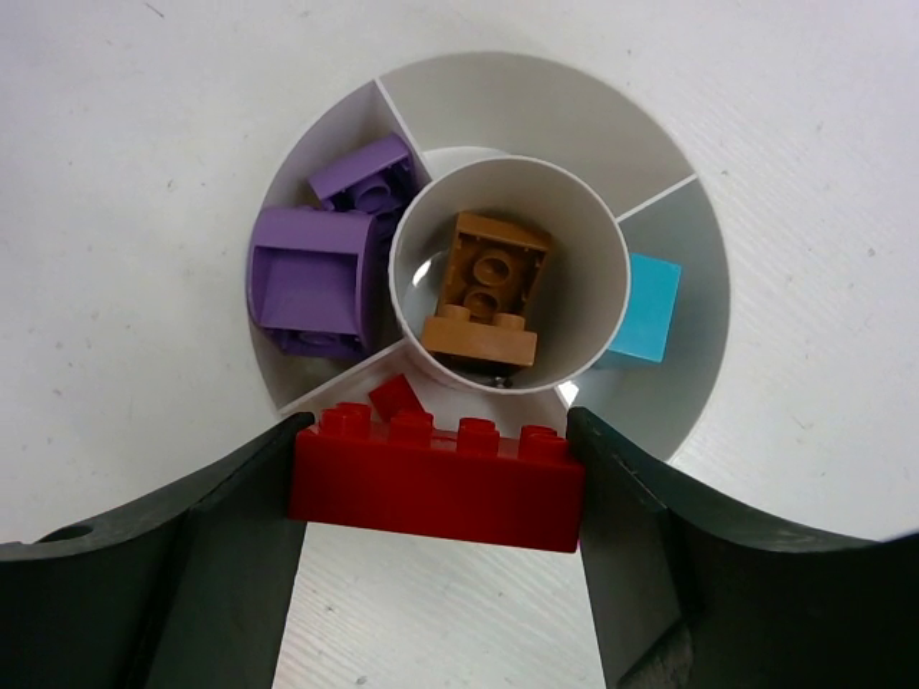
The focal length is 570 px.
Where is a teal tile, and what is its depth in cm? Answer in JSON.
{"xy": [642, 327], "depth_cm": 17.5}
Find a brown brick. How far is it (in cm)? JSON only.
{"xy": [487, 287], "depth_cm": 19.5}
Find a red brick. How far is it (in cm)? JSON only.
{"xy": [434, 475], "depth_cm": 12.1}
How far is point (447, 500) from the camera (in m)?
0.122
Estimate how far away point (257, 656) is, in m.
0.103
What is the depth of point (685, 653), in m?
0.070
